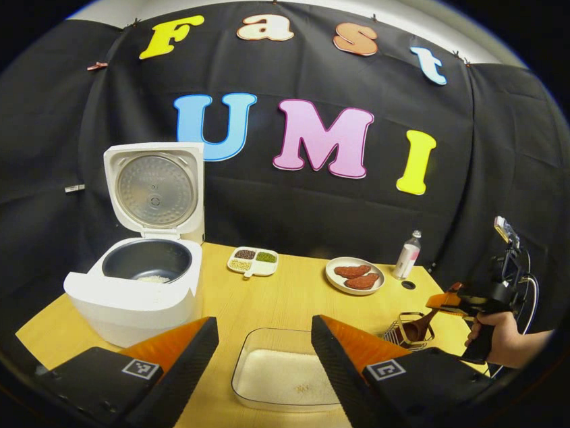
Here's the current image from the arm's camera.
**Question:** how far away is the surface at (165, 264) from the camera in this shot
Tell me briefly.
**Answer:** Maybe 17.9 inches.

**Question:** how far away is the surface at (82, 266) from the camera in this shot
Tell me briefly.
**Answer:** Maybe 25.2 inches.

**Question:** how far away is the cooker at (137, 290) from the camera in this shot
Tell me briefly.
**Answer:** Maybe 9.4 inches.

